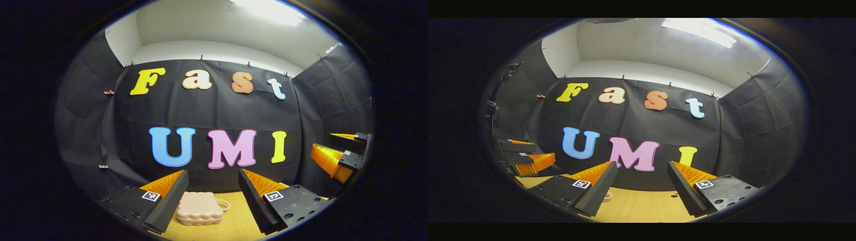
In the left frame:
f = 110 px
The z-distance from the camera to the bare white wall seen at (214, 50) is 64.4 inches.
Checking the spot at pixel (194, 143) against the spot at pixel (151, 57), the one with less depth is the spot at pixel (194, 143).
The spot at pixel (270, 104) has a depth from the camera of 35.3 inches.
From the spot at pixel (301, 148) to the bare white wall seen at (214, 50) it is 88.0 inches.
